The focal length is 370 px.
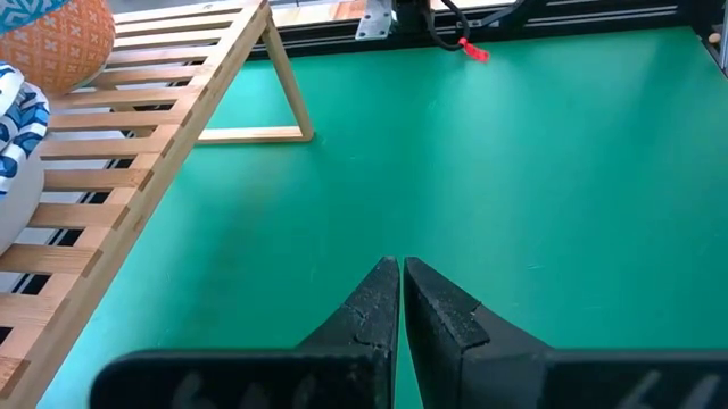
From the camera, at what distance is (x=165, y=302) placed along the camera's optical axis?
0.363 metres

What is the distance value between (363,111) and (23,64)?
1.076ft

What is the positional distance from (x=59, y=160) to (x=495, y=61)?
48.5cm

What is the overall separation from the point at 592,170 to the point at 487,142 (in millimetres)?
108

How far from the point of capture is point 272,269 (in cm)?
36.4

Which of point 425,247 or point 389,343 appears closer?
point 389,343

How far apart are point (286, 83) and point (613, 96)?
14.81 inches

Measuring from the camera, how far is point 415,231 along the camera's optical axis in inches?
14.22

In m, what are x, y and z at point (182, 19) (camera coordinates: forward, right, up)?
(0.339, -0.172, 0.176)

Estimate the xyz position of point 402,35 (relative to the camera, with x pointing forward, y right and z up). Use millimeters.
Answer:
(543, 51, 256)

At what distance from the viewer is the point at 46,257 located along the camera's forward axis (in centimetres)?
18.4

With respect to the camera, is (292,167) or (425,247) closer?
(425,247)

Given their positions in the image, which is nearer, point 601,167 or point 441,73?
point 601,167

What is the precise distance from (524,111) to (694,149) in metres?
0.165

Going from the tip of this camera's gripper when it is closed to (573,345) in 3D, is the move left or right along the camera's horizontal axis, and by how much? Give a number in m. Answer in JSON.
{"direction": "right", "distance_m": 0.149}

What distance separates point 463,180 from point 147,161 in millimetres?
287

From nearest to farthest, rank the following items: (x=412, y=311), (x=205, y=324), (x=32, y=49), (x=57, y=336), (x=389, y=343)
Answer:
1. (x=389, y=343)
2. (x=412, y=311)
3. (x=57, y=336)
4. (x=32, y=49)
5. (x=205, y=324)

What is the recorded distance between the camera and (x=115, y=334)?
1.152 feet

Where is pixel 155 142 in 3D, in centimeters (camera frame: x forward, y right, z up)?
(23.1, -13.4, 4.2)

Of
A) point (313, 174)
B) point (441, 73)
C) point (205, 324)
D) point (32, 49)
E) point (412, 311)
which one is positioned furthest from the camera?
point (441, 73)

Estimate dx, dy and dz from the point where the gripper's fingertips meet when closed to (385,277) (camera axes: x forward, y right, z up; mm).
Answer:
(-21, -6, 3)

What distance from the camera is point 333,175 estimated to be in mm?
423

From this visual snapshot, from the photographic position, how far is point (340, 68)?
0.551 m

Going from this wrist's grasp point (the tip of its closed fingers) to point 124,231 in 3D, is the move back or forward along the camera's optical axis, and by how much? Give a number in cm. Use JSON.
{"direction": "forward", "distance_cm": 8.8}

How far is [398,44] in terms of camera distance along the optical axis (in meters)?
0.550

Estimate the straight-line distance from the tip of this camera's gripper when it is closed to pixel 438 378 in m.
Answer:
0.041

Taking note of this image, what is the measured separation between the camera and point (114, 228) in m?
0.192
